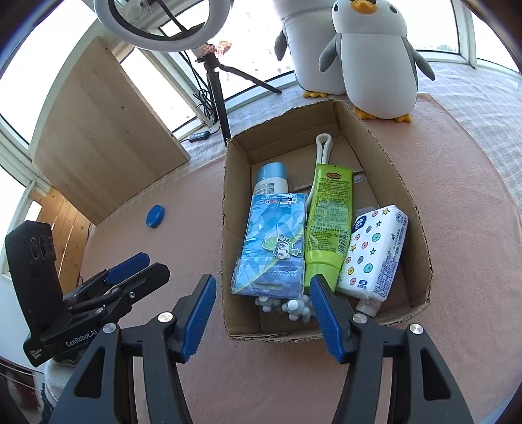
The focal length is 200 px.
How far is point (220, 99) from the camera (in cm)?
32.3
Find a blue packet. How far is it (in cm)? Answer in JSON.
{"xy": [270, 262], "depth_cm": 16.9}
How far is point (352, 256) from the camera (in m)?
0.151
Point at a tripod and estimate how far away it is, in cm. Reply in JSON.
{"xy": [211, 62], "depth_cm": 27.6}
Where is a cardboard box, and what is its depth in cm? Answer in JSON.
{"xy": [285, 139], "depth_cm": 27.2}
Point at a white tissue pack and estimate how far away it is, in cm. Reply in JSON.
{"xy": [367, 274], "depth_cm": 12.5}
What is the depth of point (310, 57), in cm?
25.5
